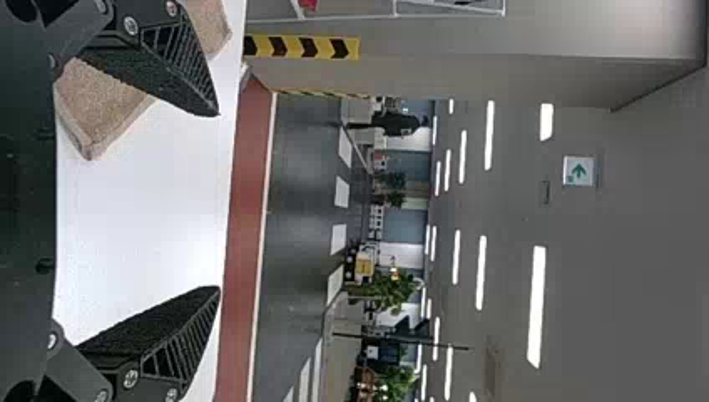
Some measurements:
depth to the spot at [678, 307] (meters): 2.016
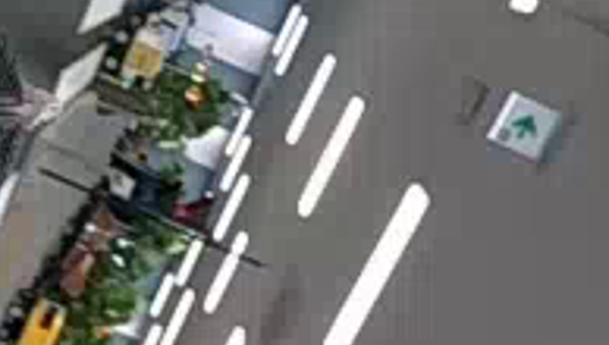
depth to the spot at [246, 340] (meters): 6.720
